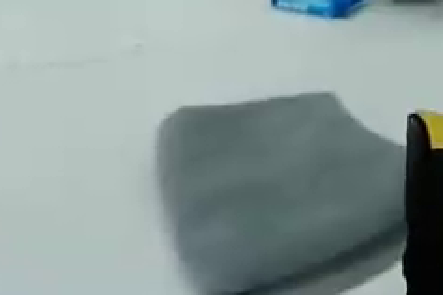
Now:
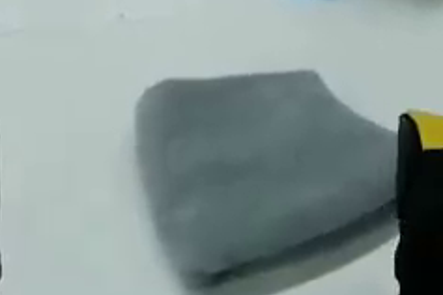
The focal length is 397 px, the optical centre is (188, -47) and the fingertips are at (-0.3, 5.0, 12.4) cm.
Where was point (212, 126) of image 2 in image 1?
[230, 150]
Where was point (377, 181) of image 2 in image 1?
[393, 198]
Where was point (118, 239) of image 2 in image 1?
[140, 264]
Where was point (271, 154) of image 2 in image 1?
[290, 175]
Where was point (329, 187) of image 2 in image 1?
[347, 206]
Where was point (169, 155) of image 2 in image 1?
[189, 181]
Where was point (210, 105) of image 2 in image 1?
[228, 130]
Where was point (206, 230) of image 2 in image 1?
[227, 252]
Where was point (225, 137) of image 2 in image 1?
[244, 161]
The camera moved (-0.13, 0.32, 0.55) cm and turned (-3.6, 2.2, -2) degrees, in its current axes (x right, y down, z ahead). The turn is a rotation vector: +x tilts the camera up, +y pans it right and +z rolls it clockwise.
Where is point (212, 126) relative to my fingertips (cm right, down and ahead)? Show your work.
Same point in image 1: (230, 150)
Lens distortion: too large to triangulate
Depth ≈ 28.2 cm
Right of the camera ≈ 1.8 cm
Down from the camera ≈ 13.2 cm
Offset = (right, down, depth) - fingertips = (1.8, 13.2, 28.2) - (-0.3, 5.0, 12.4) = (2.1, 8.2, 15.8) cm
Would the fingertips close on that exact spot? no
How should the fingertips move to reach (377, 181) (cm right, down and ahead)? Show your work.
Same point in image 1: (393, 198)
Lens distortion: too large to triangulate
Depth ≈ 20.8 cm
Right of the camera ≈ 12.4 cm
Down from the camera ≈ 15.1 cm
Offset = (right, down, depth) - fingertips = (12.4, 15.1, 20.8) - (-0.3, 5.0, 12.4) = (12.7, 10.1, 8.4) cm
Would the fingertips close on that exact spot? no
